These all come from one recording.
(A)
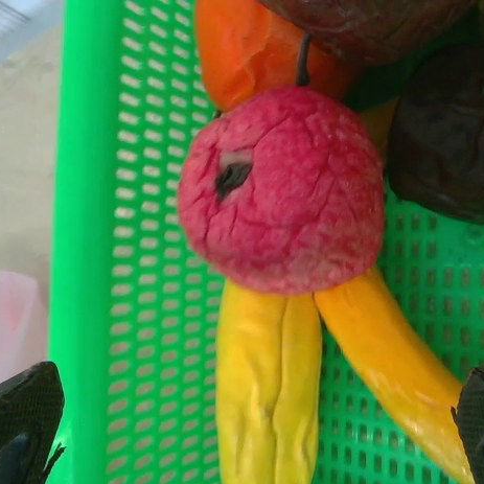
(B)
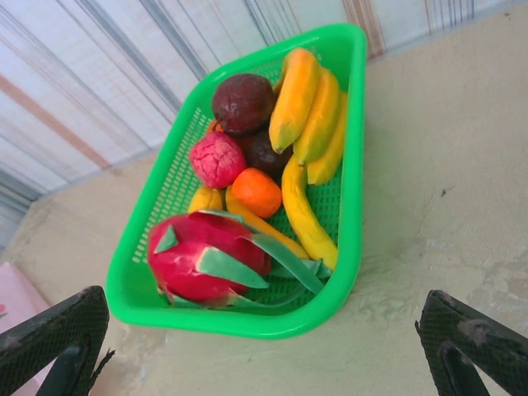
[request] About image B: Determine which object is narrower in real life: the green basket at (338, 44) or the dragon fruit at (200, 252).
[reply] dragon fruit
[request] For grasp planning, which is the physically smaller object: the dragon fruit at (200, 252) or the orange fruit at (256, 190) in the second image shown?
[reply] orange fruit
